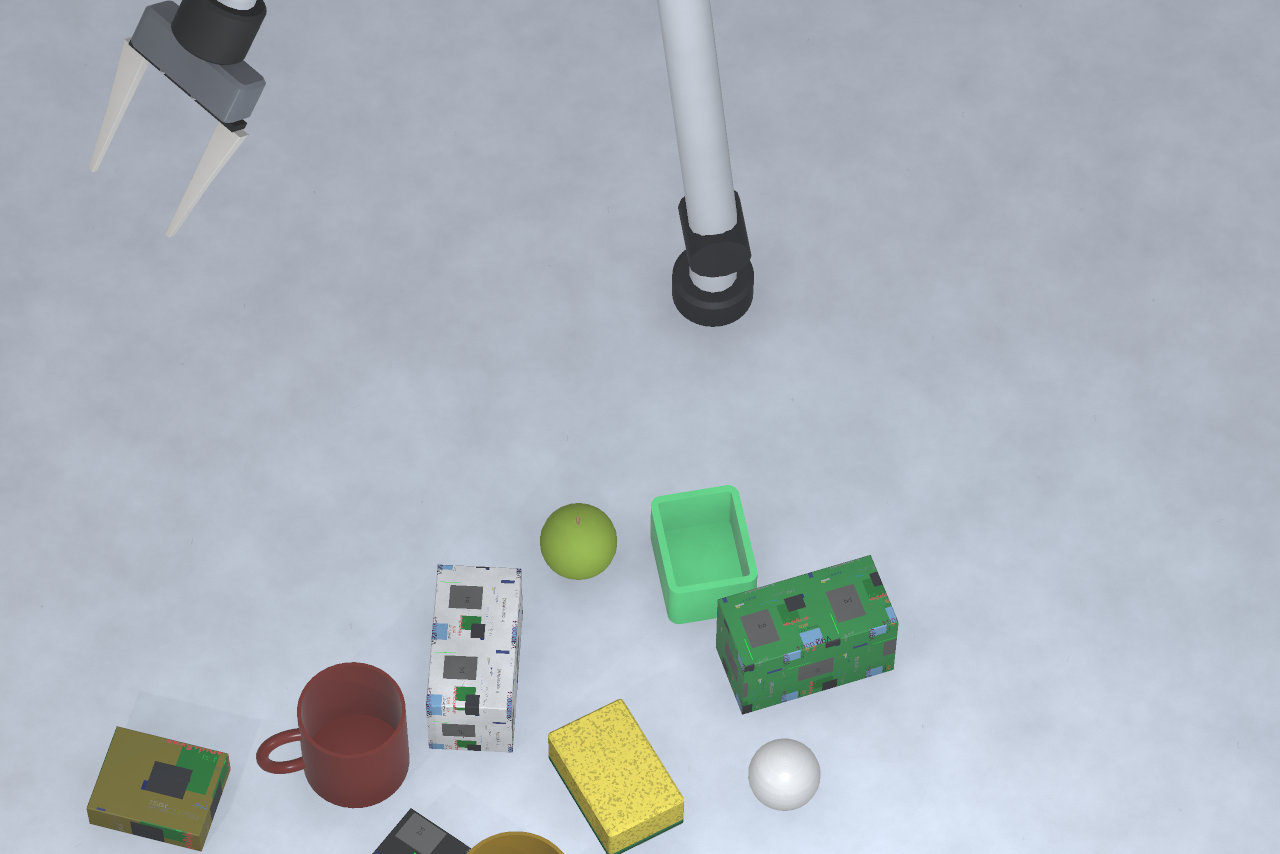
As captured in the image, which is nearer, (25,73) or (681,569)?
(681,569)

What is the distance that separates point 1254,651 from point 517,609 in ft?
1.95

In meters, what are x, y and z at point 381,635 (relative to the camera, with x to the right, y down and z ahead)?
(-0.207, 0.167, 3.844)

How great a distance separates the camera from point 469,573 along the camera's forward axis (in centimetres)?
378.9

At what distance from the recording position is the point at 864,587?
3.78 metres

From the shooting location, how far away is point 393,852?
3.72 m

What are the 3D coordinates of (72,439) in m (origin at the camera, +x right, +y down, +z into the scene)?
(-0.466, 0.010, 3.938)

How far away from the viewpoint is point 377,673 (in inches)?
146.98

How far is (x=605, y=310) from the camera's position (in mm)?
4005

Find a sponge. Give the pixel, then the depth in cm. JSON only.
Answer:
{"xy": [616, 778], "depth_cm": 373.4}

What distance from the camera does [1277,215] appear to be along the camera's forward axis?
13.313ft

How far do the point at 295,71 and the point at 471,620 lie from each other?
1.993 feet

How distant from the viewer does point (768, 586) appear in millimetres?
3777

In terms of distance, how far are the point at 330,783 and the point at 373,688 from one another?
0.08 m

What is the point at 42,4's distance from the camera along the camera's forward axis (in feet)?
13.67

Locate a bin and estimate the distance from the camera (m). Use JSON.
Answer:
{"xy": [701, 551], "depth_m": 3.882}

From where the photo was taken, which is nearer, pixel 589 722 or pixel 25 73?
pixel 589 722

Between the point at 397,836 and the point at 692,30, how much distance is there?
665 millimetres
